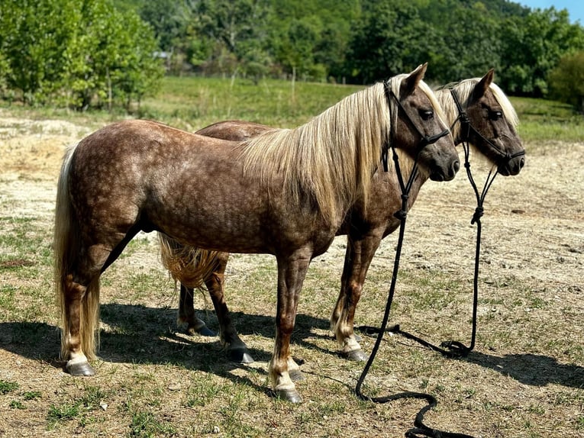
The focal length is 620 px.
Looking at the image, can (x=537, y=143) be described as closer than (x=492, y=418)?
No

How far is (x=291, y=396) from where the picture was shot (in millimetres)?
4410

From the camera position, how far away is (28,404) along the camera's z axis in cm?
412

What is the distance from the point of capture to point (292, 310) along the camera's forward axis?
4480mm

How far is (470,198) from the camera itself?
12.2 metres

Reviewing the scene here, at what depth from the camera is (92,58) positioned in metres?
23.5

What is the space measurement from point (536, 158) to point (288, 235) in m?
12.6

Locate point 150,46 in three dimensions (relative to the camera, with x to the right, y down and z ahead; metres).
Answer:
(-6.13, -7.43, 26.64)

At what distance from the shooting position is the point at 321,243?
444 cm

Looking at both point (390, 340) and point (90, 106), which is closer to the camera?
point (390, 340)

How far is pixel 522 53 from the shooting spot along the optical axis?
6308cm

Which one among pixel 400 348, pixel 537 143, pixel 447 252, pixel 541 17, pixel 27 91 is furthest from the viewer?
pixel 541 17

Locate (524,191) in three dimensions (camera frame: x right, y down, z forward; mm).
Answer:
(4812, -562, 12800)

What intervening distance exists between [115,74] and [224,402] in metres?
21.9

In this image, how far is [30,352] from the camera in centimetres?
503

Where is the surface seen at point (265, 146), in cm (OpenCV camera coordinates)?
(-20, -53, 452)

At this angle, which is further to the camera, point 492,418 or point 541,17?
point 541,17

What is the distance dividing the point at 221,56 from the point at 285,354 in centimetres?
6840

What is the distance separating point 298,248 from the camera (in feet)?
14.4

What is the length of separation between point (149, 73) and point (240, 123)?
22.1 metres

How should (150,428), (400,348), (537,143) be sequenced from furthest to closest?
(537,143) → (400,348) → (150,428)

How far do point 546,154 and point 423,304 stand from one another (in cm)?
1045

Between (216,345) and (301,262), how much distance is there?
160cm
